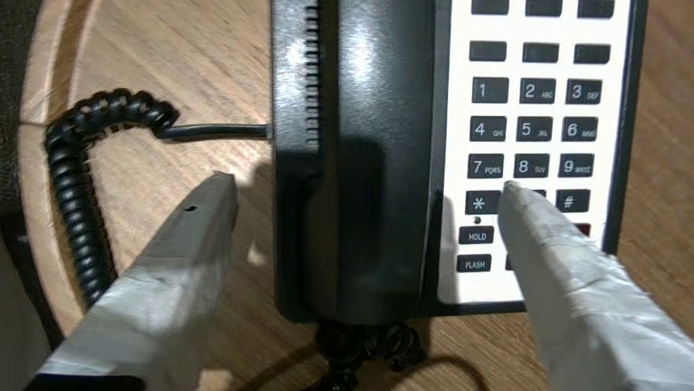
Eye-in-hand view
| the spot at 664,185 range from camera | 257 millimetres |
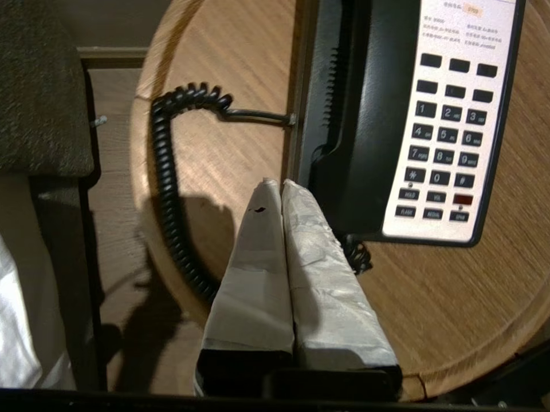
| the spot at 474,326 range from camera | 335 millimetres |
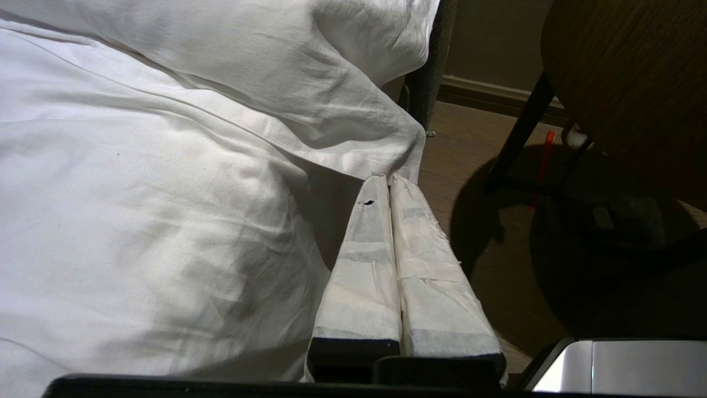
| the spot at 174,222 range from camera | 179 millimetres |
